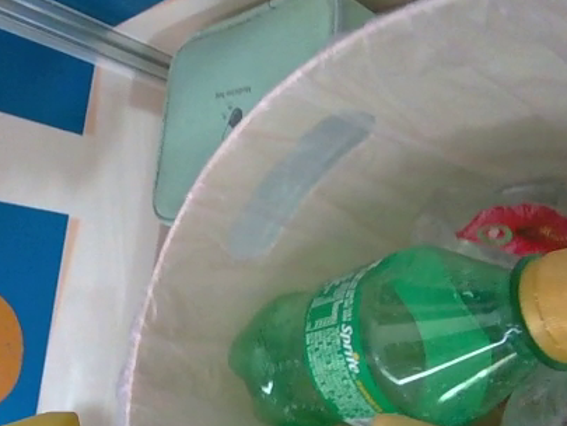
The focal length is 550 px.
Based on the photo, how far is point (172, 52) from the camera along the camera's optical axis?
763mm

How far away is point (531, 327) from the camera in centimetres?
15.2

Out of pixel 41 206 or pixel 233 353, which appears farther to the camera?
pixel 41 206

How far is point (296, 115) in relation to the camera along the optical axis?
0.21 metres

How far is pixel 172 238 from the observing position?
227 millimetres

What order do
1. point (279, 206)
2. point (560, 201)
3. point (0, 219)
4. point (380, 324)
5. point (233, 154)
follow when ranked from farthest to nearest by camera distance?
point (0, 219), point (560, 201), point (279, 206), point (233, 154), point (380, 324)

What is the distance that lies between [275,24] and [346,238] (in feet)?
1.06

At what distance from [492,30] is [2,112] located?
625 millimetres

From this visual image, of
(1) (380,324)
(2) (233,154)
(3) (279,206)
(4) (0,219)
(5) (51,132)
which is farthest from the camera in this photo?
(5) (51,132)

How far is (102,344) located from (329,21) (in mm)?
518

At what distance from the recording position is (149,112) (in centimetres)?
79.0

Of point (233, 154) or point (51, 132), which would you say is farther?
point (51, 132)

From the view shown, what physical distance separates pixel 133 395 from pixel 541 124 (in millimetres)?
193

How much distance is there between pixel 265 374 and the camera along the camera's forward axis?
0.772ft

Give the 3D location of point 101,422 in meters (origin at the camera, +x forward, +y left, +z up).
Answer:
(0.739, 0.257, -0.296)

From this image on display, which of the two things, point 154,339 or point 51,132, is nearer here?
point 154,339

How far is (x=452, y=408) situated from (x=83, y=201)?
63.8 centimetres

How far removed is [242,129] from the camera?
20.7 centimetres

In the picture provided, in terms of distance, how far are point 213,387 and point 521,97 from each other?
173 mm

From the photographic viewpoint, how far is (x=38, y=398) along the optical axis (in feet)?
2.21

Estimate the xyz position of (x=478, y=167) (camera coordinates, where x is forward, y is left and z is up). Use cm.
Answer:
(25.7, -8.5, 2.0)

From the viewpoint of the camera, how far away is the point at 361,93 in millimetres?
201

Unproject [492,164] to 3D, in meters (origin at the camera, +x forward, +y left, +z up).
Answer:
(0.254, -0.090, 0.021)
